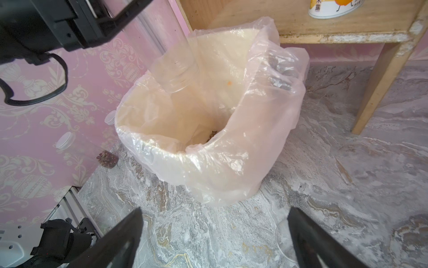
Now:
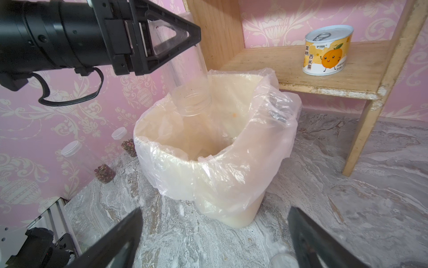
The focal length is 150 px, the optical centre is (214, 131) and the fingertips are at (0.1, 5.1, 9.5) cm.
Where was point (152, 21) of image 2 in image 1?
out of view
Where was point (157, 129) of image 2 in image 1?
[141, 114]
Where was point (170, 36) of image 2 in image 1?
out of view
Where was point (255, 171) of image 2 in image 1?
[255, 157]
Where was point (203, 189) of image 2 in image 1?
[197, 181]
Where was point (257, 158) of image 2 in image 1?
[256, 141]
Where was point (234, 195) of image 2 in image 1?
[232, 186]
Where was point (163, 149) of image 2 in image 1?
[146, 140]
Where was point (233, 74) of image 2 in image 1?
[221, 32]
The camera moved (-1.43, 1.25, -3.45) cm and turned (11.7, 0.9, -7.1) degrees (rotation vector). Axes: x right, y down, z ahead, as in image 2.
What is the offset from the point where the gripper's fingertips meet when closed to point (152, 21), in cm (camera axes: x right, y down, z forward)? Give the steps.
Same point in image 1: out of view, so can't triangulate
Estimated depth ≈ 15.8 cm
Right of the camera ≈ -6.5 cm
Down from the camera ≈ -10.7 cm
From the fingertips = (right, down, depth) - fingertips = (-6.5, -10.7, 15.8) - (0.1, 5.1, 9.5) = (-6.6, -15.8, 6.3) cm
Would the fingertips close on that exact spot? no
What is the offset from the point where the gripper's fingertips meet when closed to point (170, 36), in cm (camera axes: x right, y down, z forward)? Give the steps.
Same point in image 1: out of view, so can't triangulate
Estimated depth ≈ 17.5 cm
Right of the camera ≈ -5.1 cm
Down from the camera ≈ -10.3 cm
From the fingertips = (right, down, depth) - fingertips = (-5.1, -10.3, 17.5) - (0.1, 5.1, 9.5) = (-5.2, -15.4, 8.0) cm
Would the fingertips close on that exact spot? no
